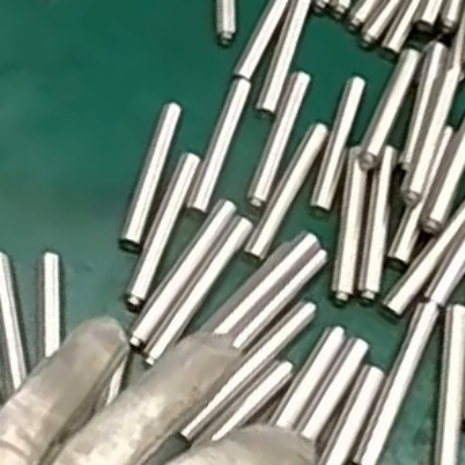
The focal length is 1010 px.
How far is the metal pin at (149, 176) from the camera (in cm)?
34.6
